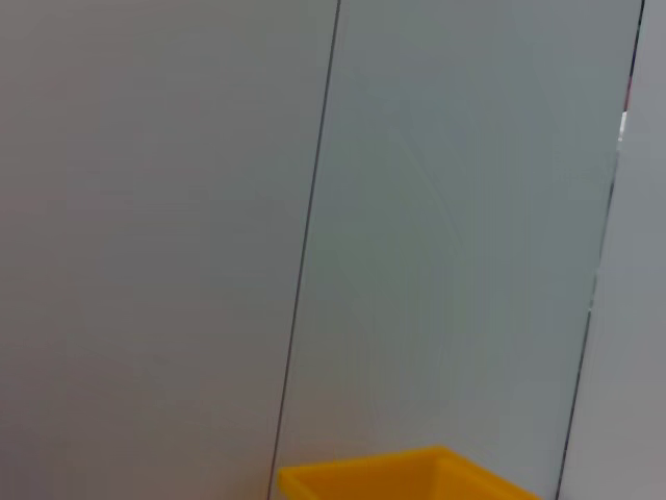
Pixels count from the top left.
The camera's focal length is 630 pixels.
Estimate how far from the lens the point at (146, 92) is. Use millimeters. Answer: 327 mm
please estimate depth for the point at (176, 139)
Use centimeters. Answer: 34.1 cm
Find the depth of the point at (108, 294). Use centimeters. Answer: 32.5 cm
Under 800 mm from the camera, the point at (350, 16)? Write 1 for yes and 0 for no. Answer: 1
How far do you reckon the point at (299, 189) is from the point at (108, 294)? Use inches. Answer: 5.4 in
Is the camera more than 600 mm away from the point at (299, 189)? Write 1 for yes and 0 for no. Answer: 0
